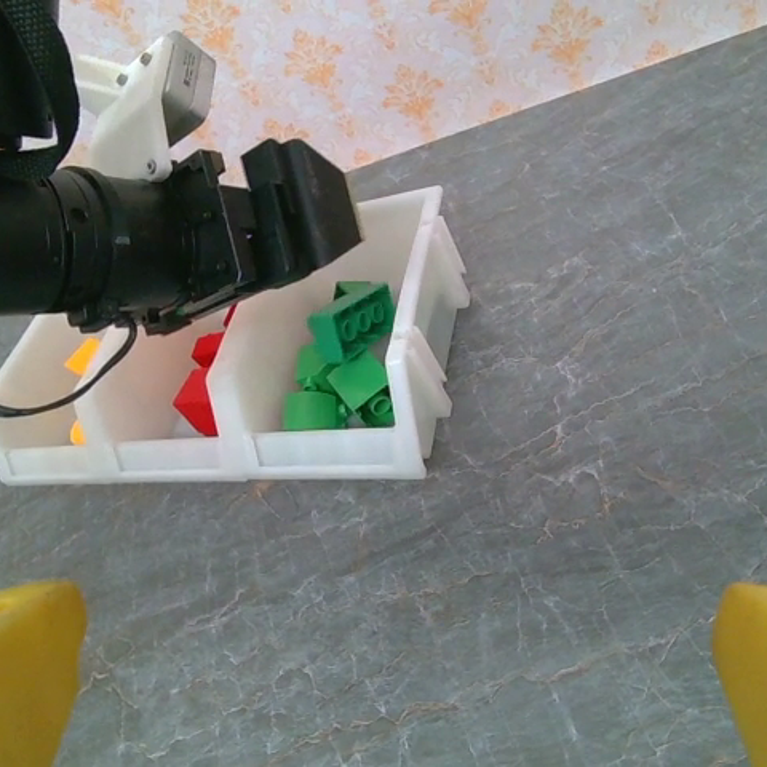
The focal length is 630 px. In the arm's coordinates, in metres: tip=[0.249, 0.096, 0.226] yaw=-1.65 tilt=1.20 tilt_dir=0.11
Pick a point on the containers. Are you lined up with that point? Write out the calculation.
Containers: at (313, 453)
Going straight down, the gripper lands: below the picture
Offset right in the picture ~ -0.132 m
Offset up in the picture ~ 0.165 m
Picture right, in the arm's axes = (cos(yaw), sin(yaw)) = (cos(-1.65), sin(-1.65)) = (-0.079, -0.997)
Picture up, in the arm's axes = (-sin(yaw), cos(yaw)) = (0.997, -0.079)
Move = offset right * picture right + offset up * picture up = -0.132 * (-0.079, -0.997) + 0.165 * (0.997, -0.079) = (0.175, 0.119) m
Goal = tip + move = (0.249, 0.096) + (0.175, 0.119) = (0.424, 0.215) m
Length of the move = sqrt(0.175**2 + 0.119**2) = 0.212 m
Lined up (within 0.02 m)? 0.212 >= 0.02, so no
